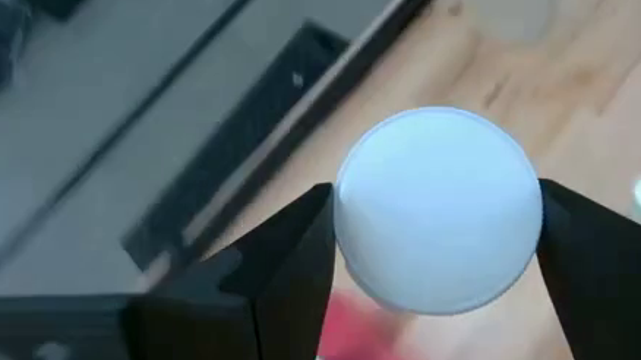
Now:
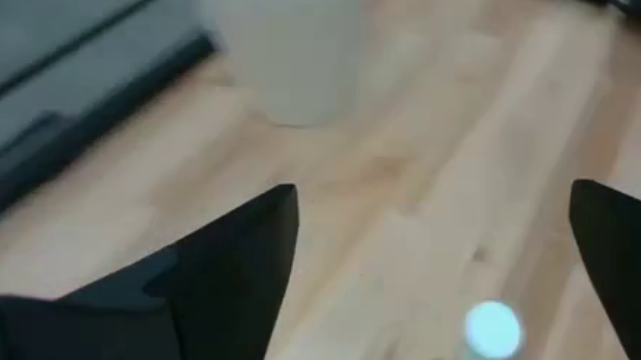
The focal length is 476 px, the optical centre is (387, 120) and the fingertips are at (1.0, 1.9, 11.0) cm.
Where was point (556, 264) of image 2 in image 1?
out of view
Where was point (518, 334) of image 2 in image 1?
out of view
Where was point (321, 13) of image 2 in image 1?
out of view
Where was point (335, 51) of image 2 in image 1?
out of view
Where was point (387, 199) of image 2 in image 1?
[581, 103]
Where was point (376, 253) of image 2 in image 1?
[573, 142]
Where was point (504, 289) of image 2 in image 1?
out of view
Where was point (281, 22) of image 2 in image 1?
out of view
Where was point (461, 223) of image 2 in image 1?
[640, 120]
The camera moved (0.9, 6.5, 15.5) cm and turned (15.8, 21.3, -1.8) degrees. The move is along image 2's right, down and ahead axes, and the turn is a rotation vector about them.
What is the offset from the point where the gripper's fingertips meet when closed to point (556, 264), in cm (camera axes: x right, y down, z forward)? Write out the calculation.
Same point in image 1: out of view, so can't triangulate
Estimated depth ≈ 31.3 cm
Right of the camera = (x - centre x) × depth / focal length = (556 - 387) × 31.3 / 476 = 11.1 cm
Down from the camera = (y - centre y) × depth / focal length = (264 - 120) × 31.3 / 476 = 9.5 cm
Offset = (right, down, depth) - fingertips = (11.1, 9.5, 31.3) - (1.0, 1.9, 11.0) = (10.1, 7.6, 20.3) cm
Between the fingers? no
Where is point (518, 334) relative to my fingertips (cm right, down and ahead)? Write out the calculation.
Same point in image 1: out of view, so can't triangulate
Estimated depth ≈ 22.4 cm
Right of the camera = (x - centre x) × depth / focal length = (518 - 387) × 22.4 / 476 = 6.2 cm
Down from the camera = (y - centre y) × depth / focal length = (334 - 120) × 22.4 / 476 = 10.1 cm
Offset = (right, down, depth) - fingertips = (6.2, 10.1, 22.4) - (1.0, 1.9, 11.0) = (5.2, 8.2, 11.4) cm
Between the fingers? no
